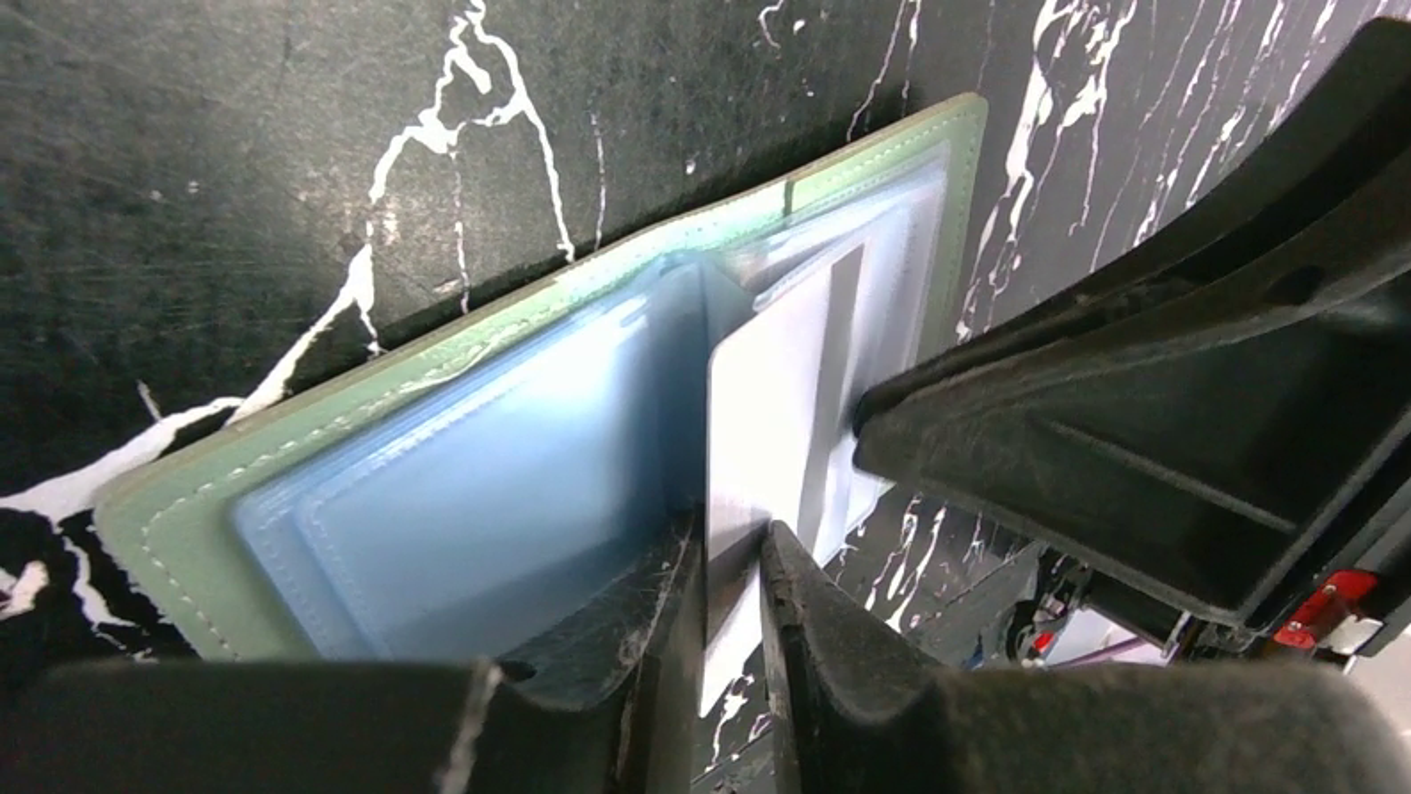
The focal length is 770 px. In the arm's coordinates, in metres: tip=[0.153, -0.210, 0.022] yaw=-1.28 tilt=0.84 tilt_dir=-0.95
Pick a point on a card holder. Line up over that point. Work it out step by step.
Card holder: pixel (445, 483)
Where the gripper would land: (724, 523)
Error right in the picture ≈ -0.045 m
Error up in the picture ≈ 0.030 m
Picture right, in the arm's axes = (cos(yaw), sin(yaw)) = (cos(-1.28), sin(-1.28)) = (0.287, -0.958)
Picture up, in the arm's axes = (-sin(yaw), cos(yaw)) = (0.958, 0.287)
Move = error right × picture right + error up × picture up = -0.045 × (0.287, -0.958) + 0.030 × (0.958, 0.287) = (0.016, 0.052) m
Goal = tip + move = (0.153, -0.210) + (0.016, 0.052) = (0.169, -0.158) m
Length of the move = √(0.016² + 0.052²) = 0.054 m
Already lined up (within 0.02 m)? 0.054 ≥ 0.02, so no
